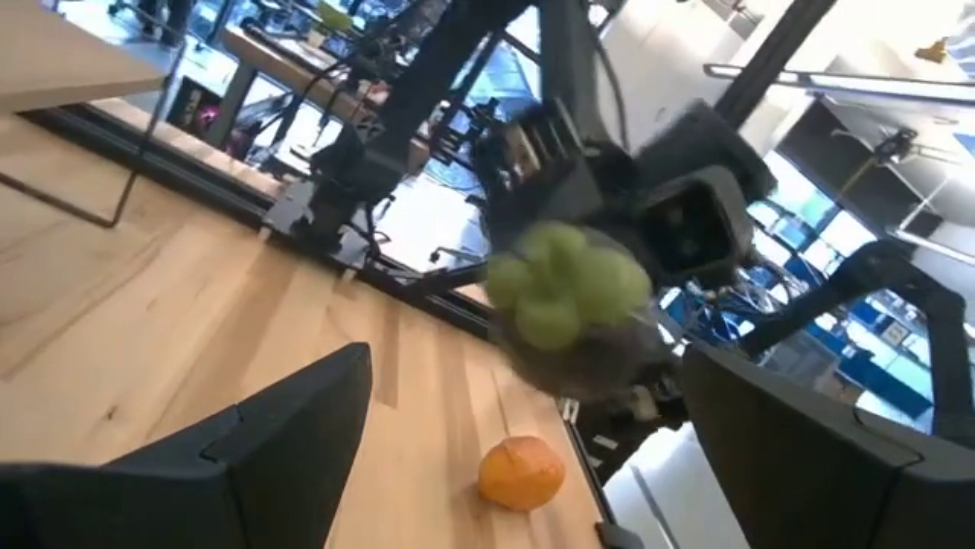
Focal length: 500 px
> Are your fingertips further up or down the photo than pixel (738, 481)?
up
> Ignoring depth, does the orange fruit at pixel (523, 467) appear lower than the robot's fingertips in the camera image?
yes
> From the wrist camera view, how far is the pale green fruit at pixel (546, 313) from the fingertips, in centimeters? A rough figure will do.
7cm
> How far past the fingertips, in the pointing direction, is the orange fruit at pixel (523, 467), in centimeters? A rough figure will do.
23cm
